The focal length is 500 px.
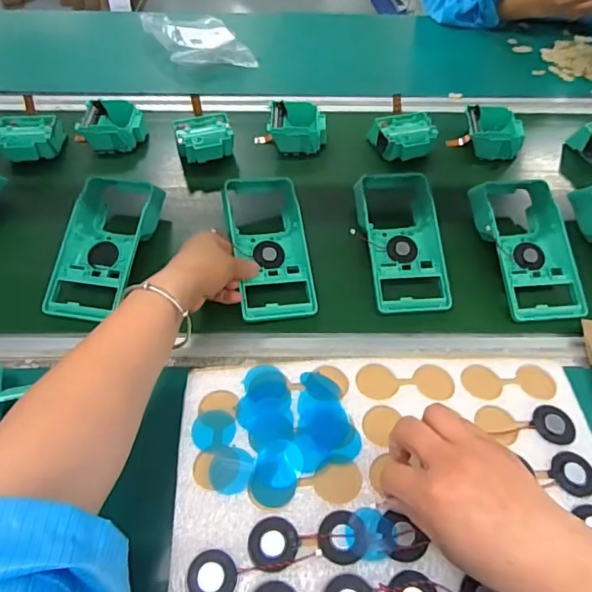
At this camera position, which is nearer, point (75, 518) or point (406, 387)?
point (75, 518)

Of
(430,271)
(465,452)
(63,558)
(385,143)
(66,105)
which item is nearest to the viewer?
(63,558)

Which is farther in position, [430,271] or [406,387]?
[430,271]

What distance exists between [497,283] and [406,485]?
33.0 centimetres

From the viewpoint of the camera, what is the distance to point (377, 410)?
0.394 metres

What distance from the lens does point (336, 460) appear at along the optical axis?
0.371 meters

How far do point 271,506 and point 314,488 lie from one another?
33 millimetres

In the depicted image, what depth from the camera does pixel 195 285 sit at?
431 millimetres

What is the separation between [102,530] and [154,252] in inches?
14.36

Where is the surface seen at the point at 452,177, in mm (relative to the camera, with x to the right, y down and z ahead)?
(219, -166, 703)

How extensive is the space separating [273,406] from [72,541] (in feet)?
0.581

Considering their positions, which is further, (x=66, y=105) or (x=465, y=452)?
(x=66, y=105)

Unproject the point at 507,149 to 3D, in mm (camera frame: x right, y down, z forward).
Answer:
(292, -202, 692)

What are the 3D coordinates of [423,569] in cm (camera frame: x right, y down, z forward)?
(8.5, 18.2, 32.6)

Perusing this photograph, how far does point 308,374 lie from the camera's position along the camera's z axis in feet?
1.358

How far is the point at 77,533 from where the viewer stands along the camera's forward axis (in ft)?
0.842

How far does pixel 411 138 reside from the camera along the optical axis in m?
0.676

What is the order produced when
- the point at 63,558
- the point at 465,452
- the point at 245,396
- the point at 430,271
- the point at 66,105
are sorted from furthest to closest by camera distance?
the point at 66,105 → the point at 430,271 → the point at 245,396 → the point at 465,452 → the point at 63,558

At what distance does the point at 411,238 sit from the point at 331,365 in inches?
8.91

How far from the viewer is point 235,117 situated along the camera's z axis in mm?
711

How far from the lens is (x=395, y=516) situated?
343mm

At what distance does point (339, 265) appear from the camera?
0.585 metres
